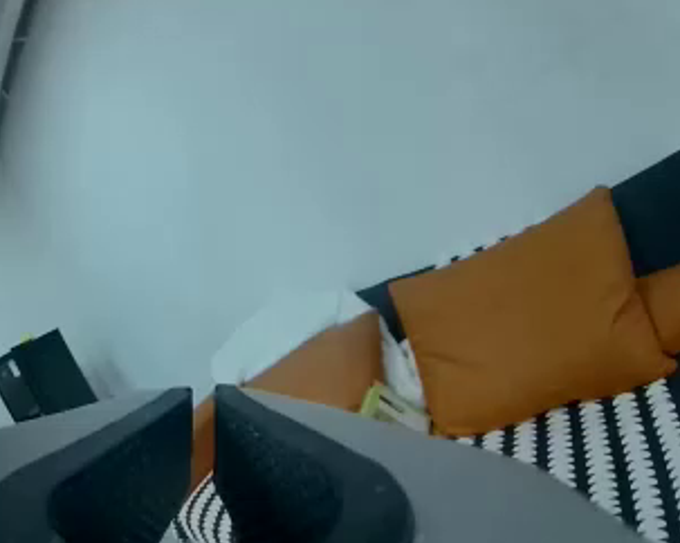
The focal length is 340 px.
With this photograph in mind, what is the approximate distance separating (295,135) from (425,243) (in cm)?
46.7

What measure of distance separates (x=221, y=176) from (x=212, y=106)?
0.243 meters

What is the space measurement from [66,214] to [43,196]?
1.080 feet

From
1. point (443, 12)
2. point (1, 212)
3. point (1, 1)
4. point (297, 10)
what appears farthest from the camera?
point (1, 212)

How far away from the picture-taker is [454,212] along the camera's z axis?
0.901 metres

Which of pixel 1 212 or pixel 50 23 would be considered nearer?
pixel 50 23

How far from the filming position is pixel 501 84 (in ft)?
2.408

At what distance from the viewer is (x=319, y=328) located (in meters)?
1.005

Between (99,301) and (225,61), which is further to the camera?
(99,301)

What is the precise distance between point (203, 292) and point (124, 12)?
122.4 centimetres

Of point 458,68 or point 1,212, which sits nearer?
point 458,68

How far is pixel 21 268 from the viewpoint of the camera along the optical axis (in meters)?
1.839

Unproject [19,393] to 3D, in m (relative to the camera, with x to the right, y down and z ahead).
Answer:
(-1.746, 0.821, 1.348)

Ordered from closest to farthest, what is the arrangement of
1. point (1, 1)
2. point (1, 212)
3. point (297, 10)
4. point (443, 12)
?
point (443, 12) < point (297, 10) < point (1, 1) < point (1, 212)

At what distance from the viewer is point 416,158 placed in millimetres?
871

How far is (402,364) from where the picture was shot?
3.053 ft

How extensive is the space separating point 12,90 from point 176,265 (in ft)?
5.952

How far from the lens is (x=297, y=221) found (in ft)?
3.481

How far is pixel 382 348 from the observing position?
941 mm

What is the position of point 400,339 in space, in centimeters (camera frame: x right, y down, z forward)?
(16.7, 18.5, 98.2)

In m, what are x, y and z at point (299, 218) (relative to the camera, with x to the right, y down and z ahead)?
(-0.120, -0.162, 1.055)

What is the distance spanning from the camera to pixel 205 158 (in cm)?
107.1

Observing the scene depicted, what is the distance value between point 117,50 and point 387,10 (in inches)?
41.66
